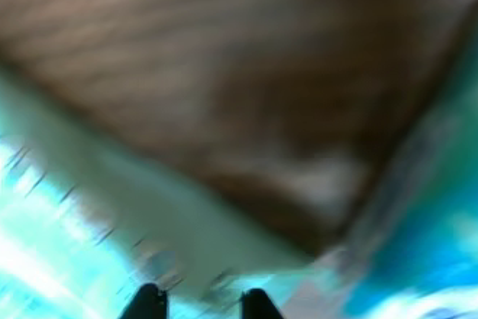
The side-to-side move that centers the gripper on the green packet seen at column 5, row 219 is 50 mm to the left.
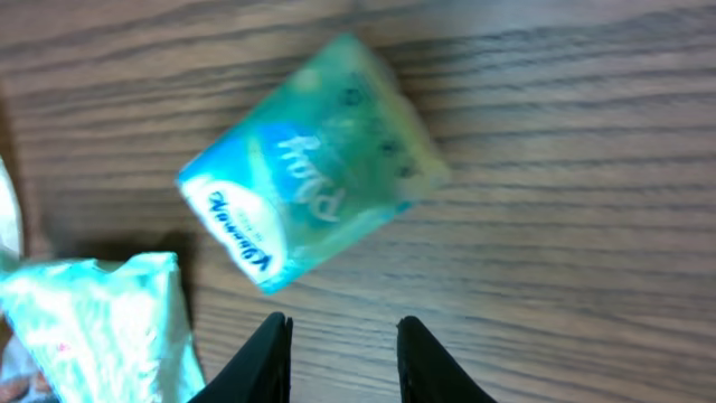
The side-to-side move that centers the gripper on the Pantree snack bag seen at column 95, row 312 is 98 mm to the left.
